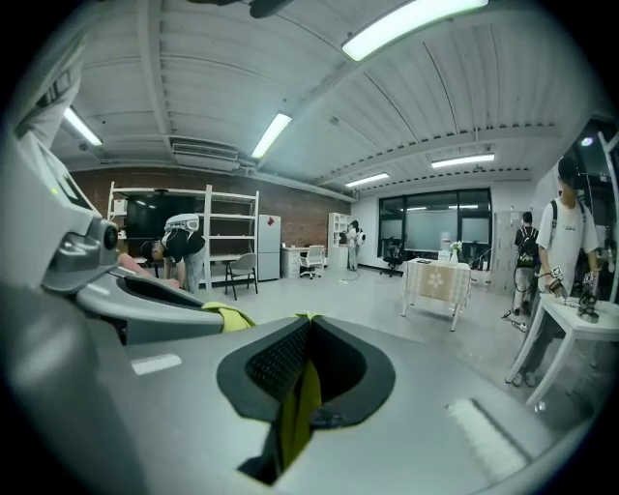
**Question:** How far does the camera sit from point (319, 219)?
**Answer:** 4.66 m

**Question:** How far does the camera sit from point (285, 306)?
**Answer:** 2.05 m

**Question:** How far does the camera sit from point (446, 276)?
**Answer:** 1.33 m

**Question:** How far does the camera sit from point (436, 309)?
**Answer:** 1.77 m

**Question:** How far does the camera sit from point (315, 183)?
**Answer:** 4.23 m

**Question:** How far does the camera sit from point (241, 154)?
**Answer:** 2.66 m

